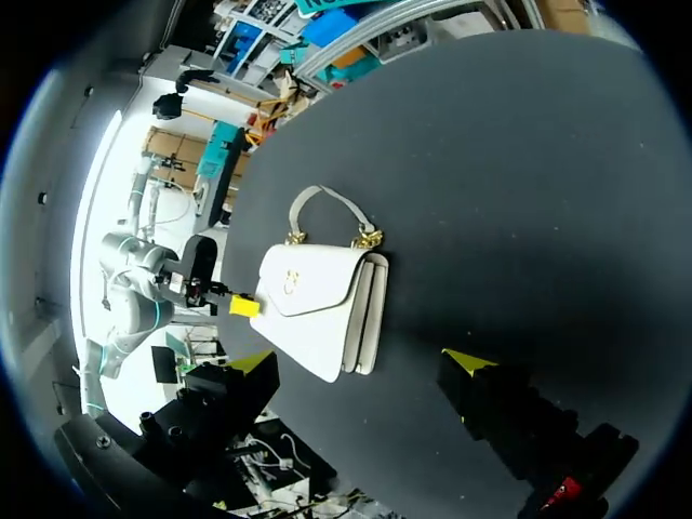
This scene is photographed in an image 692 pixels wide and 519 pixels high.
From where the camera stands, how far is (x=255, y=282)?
1.548 ft

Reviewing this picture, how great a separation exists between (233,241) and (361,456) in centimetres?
67.5

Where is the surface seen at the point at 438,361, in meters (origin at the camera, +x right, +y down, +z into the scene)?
(0.073, 0.085, 0.188)

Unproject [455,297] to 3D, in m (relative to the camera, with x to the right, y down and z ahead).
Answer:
(0.086, 0.026, 0.188)

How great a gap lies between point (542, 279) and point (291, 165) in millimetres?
479

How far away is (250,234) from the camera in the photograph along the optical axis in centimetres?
54.2

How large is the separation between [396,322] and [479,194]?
150 mm

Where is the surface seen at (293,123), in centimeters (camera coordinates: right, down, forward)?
(-16.9, -37.8, 49.6)

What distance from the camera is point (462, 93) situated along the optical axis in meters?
0.196

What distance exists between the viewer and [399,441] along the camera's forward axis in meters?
0.194

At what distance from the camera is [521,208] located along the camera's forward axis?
0.154 m

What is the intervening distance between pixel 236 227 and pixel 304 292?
0.544 m

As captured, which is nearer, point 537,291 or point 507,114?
point 537,291

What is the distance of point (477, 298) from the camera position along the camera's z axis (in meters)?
0.174

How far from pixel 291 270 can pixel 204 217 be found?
4.650 ft

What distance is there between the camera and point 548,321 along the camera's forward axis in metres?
0.128

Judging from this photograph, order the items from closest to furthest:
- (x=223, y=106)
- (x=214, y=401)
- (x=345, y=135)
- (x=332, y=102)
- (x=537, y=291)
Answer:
1. (x=214, y=401)
2. (x=537, y=291)
3. (x=345, y=135)
4. (x=332, y=102)
5. (x=223, y=106)

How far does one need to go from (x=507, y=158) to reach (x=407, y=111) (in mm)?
157

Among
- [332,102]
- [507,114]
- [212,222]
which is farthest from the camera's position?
[212,222]

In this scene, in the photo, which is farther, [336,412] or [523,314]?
[336,412]

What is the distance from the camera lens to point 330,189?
0.323m

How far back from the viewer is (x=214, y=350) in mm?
2055

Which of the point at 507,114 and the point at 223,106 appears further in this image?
the point at 223,106
